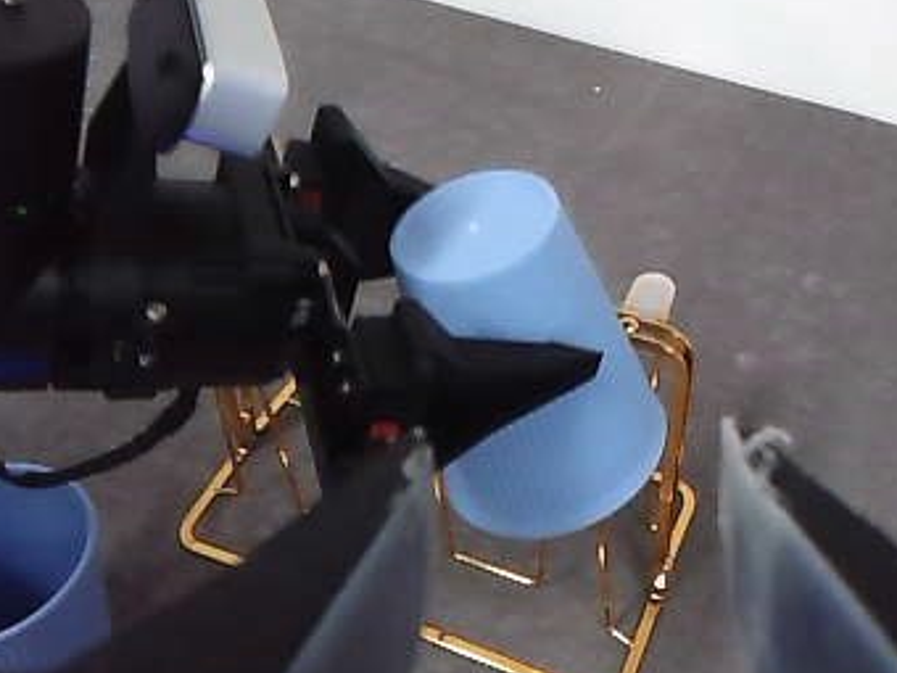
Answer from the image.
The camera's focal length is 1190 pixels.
The direction the rack at 629,640 must move sideways to be horizontally centred in the image is left.
Vertical direction in the photo, the held cup to the rack at 629,640: down.
